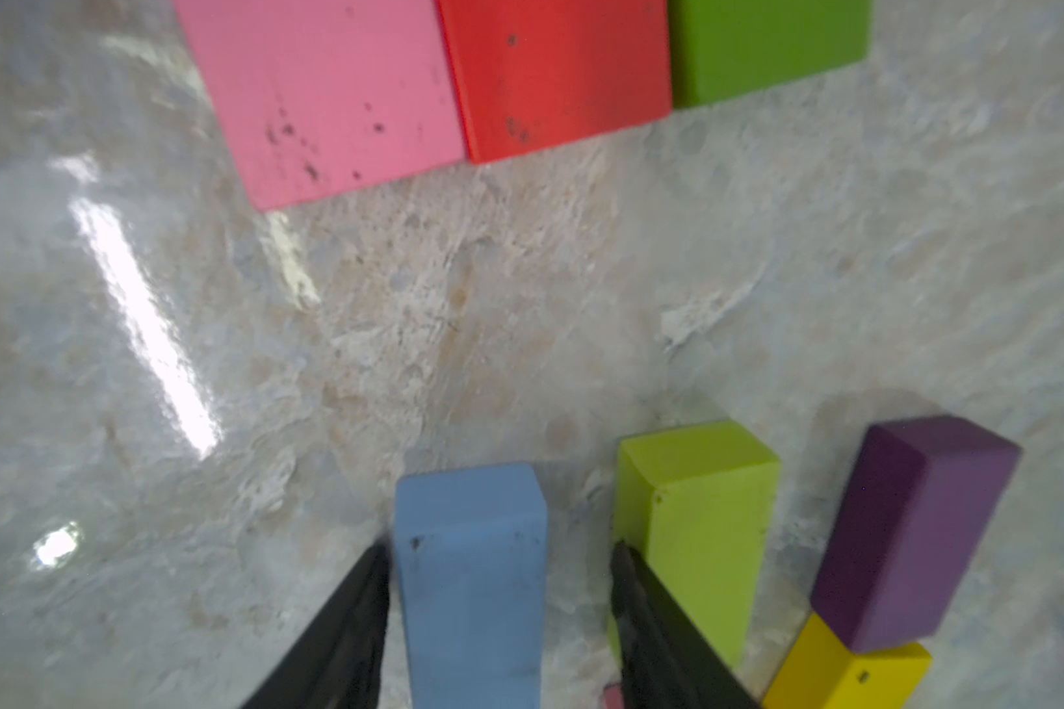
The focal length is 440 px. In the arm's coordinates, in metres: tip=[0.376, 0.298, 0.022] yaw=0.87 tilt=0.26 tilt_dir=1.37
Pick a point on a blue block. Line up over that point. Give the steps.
Blue block: pixel (469, 569)
Where the gripper would land: (509, 568)
Error right in the picture ~ -0.010 m
Error up in the picture ~ 0.014 m
Picture right, in the arm's axes = (cos(yaw), sin(yaw)) = (cos(0.87), sin(0.87)) = (0.645, 0.764)
Picture up, in the arm's axes = (-sin(yaw), cos(yaw)) = (-0.764, 0.645)
Move = error right * picture right + error up * picture up = -0.010 * (0.645, 0.764) + 0.014 * (-0.764, 0.645) = (-0.017, 0.001) m
New position = tip + move = (0.376, 0.298) + (-0.017, 0.001) = (0.359, 0.299) m
Length of the move = sqrt((-0.017)**2 + 0.001**2) = 0.017 m
Already lined up (within 0.02 m)? 0.017 < 0.02, so yes
